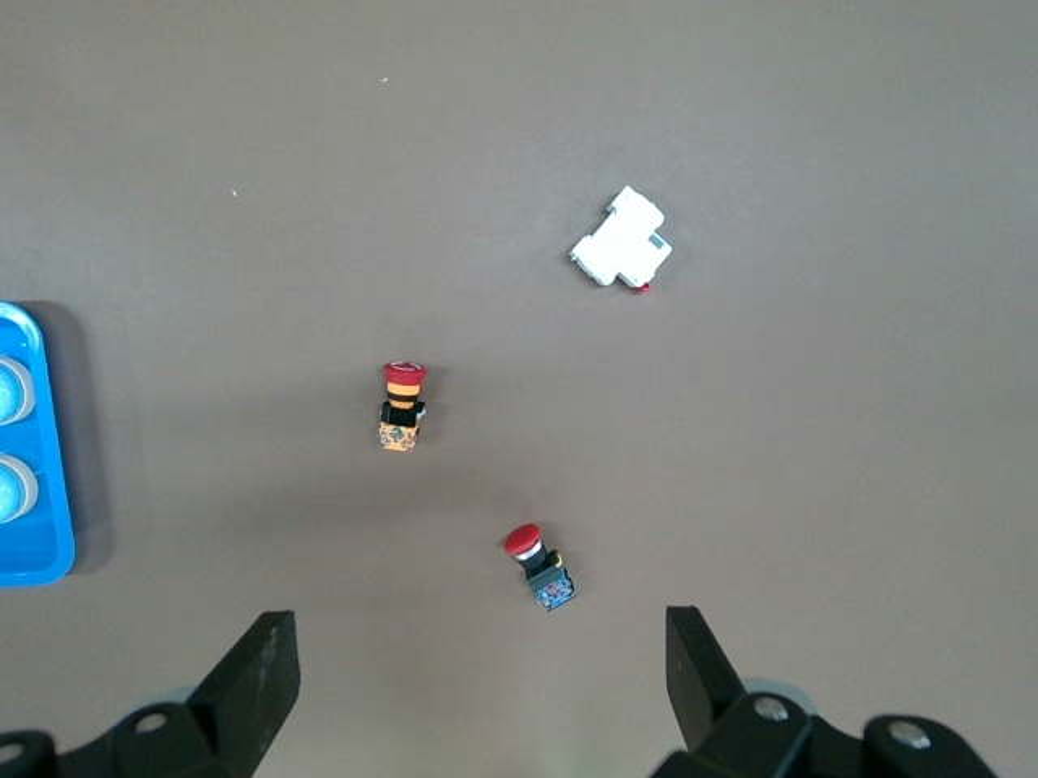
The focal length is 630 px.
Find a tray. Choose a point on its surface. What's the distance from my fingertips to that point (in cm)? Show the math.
Where the fingertips would meet: pixel (481, 619), depth ≈ 16.4 cm
Tray: pixel (41, 472), depth ≈ 59.3 cm
Forward = object depth - fingertip depth = 59.3 - 16.4 = 42.9 cm
Right of the fingertips ≈ -44.8 cm
Down from the fingertips ≈ 1.7 cm
Straight-line distance = sqrt(forward^2 + right^2 + down^2) = sqrt(42.9^2 + (-44.8)^2 + 1.7^2) = 62.1 cm
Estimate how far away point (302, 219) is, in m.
0.564
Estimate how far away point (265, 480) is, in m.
0.602
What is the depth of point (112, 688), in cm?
63.2
